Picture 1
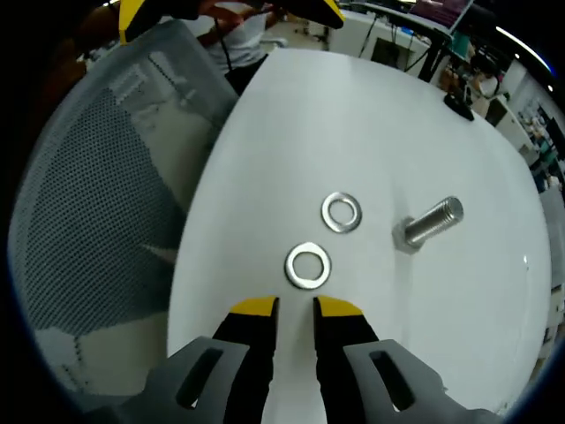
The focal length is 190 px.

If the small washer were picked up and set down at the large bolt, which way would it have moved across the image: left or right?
right
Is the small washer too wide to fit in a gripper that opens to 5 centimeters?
no
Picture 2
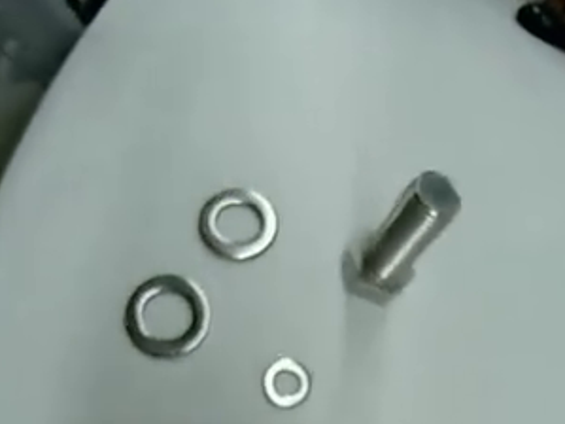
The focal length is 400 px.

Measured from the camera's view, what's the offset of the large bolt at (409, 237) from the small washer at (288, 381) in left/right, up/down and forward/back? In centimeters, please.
right by 3.9, up by 5.5, back by 2.6
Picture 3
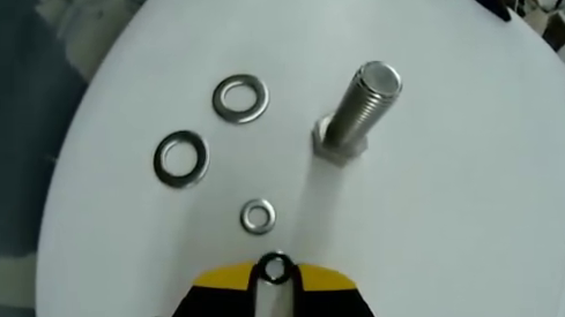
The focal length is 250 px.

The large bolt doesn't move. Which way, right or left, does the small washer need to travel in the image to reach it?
right
